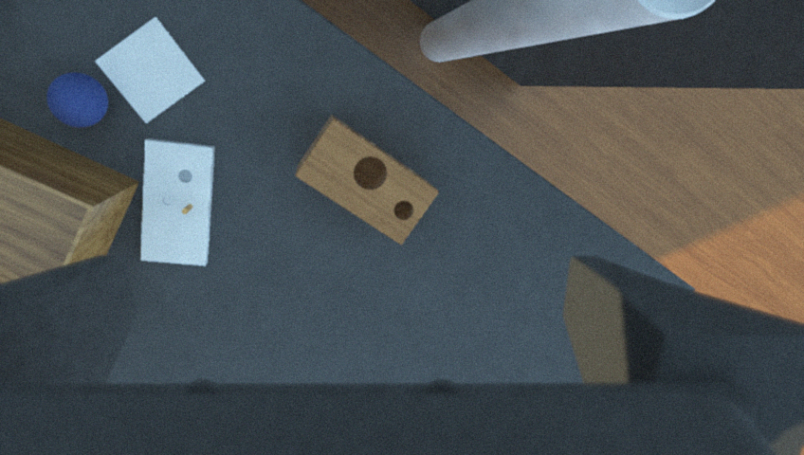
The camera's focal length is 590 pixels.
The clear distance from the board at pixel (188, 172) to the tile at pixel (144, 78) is 0.01 m.
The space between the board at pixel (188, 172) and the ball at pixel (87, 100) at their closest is 0.03 m.
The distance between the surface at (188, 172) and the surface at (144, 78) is 0.07 m.
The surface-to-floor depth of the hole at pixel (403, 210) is 0.02 m.
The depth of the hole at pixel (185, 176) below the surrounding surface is 0.01 m.
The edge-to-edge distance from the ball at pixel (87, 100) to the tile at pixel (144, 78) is 0.01 m.
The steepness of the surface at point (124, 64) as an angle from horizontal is 0 deg.
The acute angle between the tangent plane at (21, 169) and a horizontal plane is 89 deg.
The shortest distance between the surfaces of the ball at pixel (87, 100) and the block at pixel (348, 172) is 0.14 m.
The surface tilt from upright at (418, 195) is 90 deg.
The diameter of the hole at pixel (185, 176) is 0.01 m.
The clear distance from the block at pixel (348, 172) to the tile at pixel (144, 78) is 0.09 m.
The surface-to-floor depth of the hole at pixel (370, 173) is 0.03 m.
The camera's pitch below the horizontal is 74 deg.
